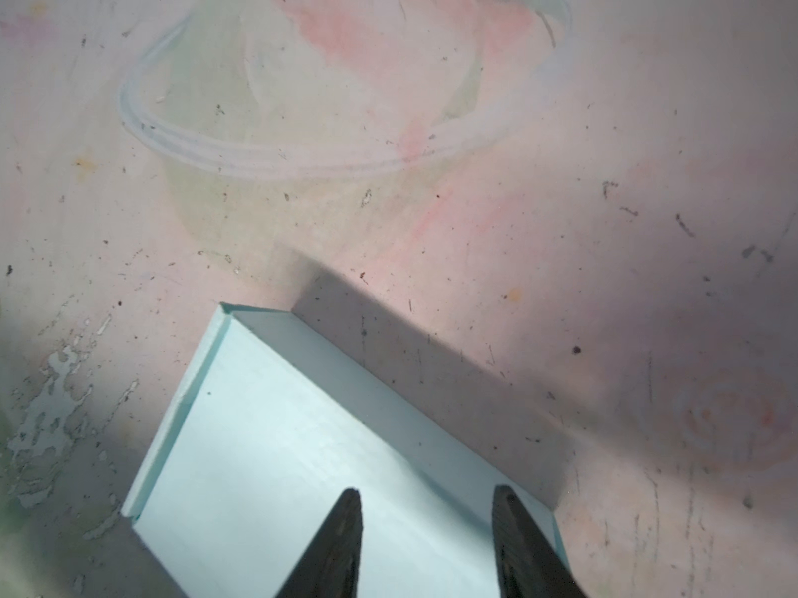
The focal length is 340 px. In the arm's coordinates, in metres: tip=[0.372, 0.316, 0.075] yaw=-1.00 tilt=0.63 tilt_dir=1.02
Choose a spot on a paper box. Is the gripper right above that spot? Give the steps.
Paper box: pixel (298, 445)
Spot straight below the gripper: (436, 478)
Gap right in the image ≈ -0.053 m
Gap up in the image ≈ 0.007 m
Image right, in the arm's axes = (cos(yaw), sin(yaw)) = (cos(-1.00), sin(-1.00)) = (0.540, -0.841)
Image up, in the arm's axes = (-sin(yaw), cos(yaw)) = (0.841, 0.540)
Move = gap right * image right + gap up * image up = -0.053 * (0.540, -0.841) + 0.007 * (0.841, 0.540) = (-0.023, 0.048) m
New position = tip + move = (0.372, 0.316) + (-0.023, 0.048) = (0.349, 0.364) m
Length of the move = sqrt((-0.023)^2 + 0.048^2) = 0.053 m
Lined up (within 0.02 m)? 0.053 >= 0.02, so no
